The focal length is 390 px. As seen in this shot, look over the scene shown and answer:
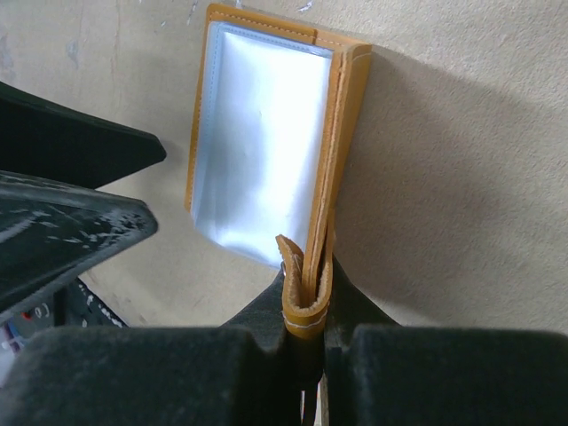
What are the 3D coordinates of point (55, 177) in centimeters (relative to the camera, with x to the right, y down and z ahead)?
(-10.9, -1.7, 19.3)

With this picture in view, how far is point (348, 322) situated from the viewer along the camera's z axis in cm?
7.9

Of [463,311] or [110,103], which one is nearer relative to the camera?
[463,311]

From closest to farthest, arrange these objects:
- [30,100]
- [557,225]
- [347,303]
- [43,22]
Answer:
[347,303], [557,225], [30,100], [43,22]

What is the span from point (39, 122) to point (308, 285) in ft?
0.491

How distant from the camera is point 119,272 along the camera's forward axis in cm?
29.3

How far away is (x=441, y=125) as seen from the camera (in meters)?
0.128

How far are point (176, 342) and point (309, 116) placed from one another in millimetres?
123

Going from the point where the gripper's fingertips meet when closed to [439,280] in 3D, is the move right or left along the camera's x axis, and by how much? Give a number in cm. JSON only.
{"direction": "right", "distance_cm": 4.7}

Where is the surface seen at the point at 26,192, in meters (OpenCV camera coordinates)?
(-0.078, -0.006, 0.124)

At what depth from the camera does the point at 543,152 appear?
0.110 meters

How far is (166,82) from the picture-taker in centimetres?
21.4

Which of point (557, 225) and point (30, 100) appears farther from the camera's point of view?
point (30, 100)

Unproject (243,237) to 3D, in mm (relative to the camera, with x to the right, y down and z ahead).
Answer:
(-18, 11, 178)

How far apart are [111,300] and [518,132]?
299 millimetres

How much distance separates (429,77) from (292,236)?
0.081m

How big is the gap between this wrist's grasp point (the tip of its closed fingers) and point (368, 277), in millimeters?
28

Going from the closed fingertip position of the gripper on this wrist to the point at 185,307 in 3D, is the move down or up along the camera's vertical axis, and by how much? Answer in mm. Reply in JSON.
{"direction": "down", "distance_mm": 42}

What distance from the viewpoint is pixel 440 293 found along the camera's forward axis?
14.0 cm

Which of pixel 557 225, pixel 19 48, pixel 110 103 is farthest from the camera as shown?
pixel 19 48

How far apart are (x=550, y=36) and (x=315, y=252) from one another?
9.3 cm

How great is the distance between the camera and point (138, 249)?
0.269 metres

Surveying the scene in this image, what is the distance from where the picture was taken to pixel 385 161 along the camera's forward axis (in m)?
0.143

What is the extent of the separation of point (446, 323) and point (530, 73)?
9.0 cm

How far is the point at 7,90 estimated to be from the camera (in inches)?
7.07

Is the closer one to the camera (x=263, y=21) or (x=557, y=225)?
(x=557, y=225)

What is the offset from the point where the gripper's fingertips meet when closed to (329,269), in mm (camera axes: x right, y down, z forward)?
(2, -2, -39)
